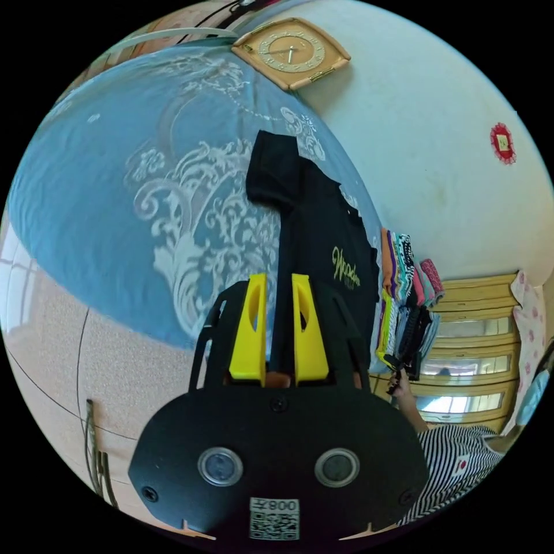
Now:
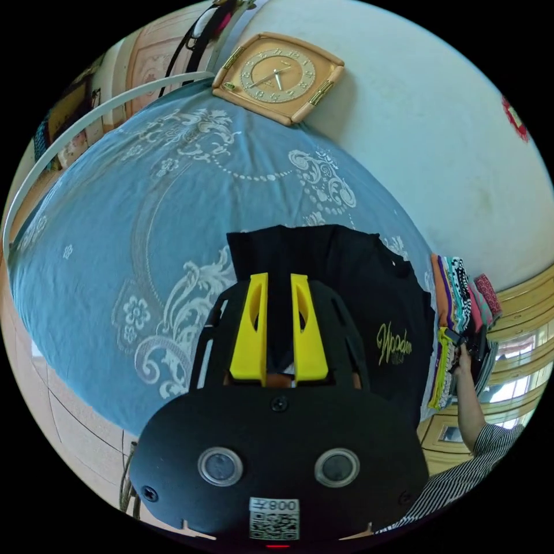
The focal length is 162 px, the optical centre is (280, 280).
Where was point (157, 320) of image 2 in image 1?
[169, 169]
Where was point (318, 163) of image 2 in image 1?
[301, 122]
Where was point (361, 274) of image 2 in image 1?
[322, 202]
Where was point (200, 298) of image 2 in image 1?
[207, 164]
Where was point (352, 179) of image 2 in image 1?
[325, 143]
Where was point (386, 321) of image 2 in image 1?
[339, 247]
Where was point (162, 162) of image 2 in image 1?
[189, 83]
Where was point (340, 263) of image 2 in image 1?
[308, 187]
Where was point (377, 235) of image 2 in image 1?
[338, 184]
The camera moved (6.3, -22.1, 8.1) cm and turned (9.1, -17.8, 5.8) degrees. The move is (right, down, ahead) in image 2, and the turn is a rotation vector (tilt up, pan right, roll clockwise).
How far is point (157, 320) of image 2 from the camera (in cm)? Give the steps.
Match in image 1: (169, 169)
Lens distortion: too large to triangulate
Depth by eye ≈ 22.6 cm
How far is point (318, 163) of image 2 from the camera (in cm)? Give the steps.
Match in image 1: (301, 122)
Lens distortion: too large to triangulate
Depth by eye ≈ 55.3 cm
